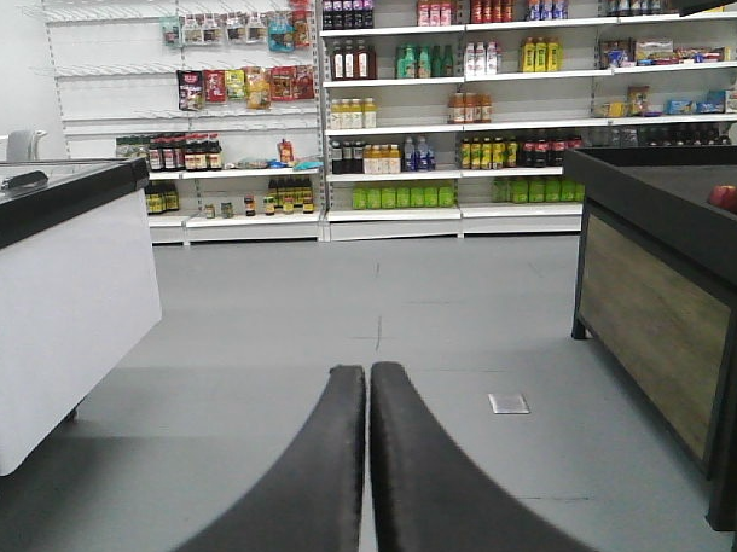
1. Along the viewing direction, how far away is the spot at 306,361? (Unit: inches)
Roughly 92.0 inches.
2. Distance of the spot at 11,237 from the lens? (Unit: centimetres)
About 117.1 centimetres.
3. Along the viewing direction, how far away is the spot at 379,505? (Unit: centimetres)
10.2 centimetres.
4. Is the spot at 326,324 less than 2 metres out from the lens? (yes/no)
no
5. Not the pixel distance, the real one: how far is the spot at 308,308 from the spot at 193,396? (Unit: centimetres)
I get 87.3 centimetres.
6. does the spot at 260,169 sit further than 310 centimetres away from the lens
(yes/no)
yes
